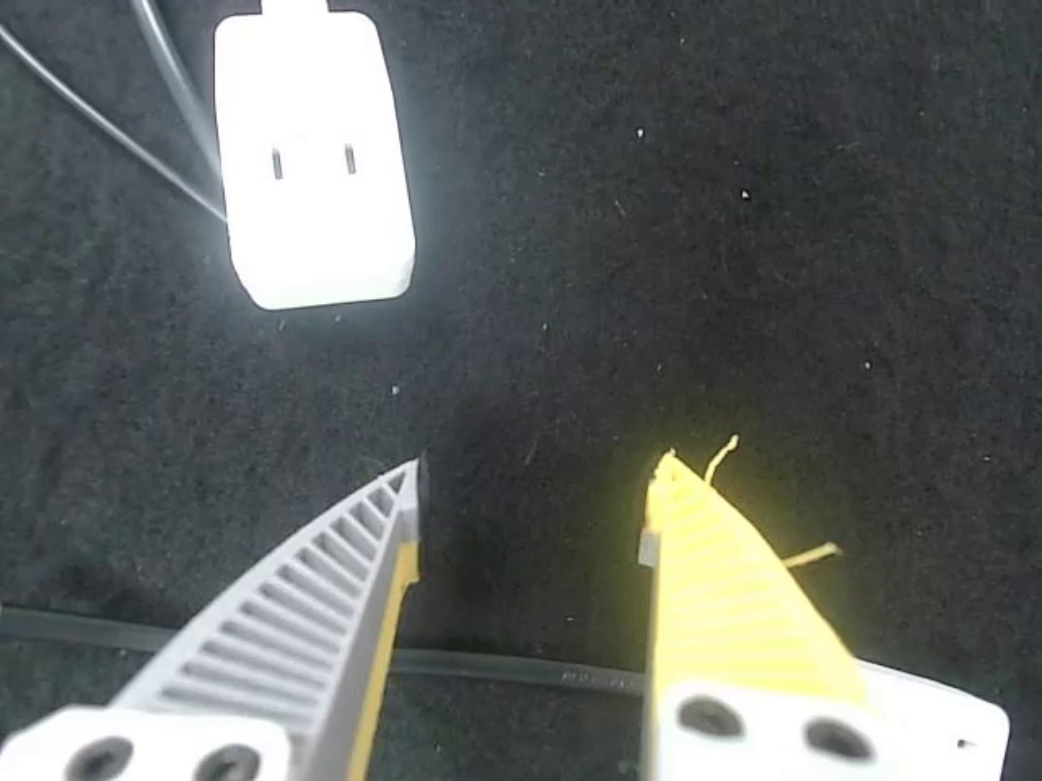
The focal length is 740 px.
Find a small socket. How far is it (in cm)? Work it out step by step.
Pixel: (315, 163)
Endpoints: (221, 162), (399, 140)
Apparent span = √((399 - 221)² + (162 - 140)²) = 179 px
Physical span ≈ 3.0 cm
Distance from the camera = focal length · physical span / apparent span = 740 · 3.0 / 179 = 12.4 cm
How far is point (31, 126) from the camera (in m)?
0.138
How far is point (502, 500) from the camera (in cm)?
14.8
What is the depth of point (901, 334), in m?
0.170
